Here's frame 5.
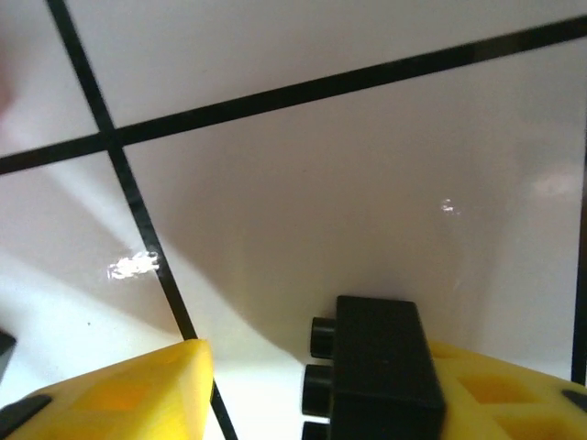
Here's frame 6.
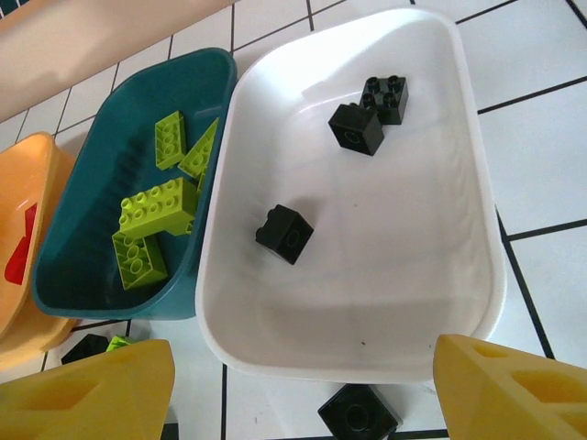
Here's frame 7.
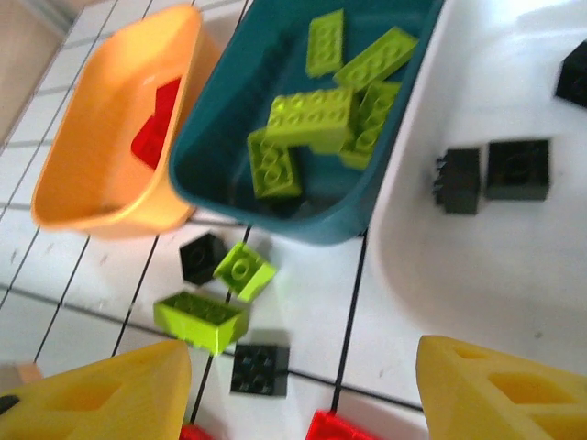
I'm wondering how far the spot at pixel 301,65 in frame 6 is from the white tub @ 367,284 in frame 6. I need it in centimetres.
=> Roughly 18.2 cm.
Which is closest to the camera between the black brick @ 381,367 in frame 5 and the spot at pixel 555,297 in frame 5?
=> The black brick @ 381,367 in frame 5.
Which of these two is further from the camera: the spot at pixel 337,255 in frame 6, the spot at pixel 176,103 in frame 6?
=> The spot at pixel 176,103 in frame 6.
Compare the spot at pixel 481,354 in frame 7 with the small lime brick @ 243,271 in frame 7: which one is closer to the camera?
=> The spot at pixel 481,354 in frame 7.
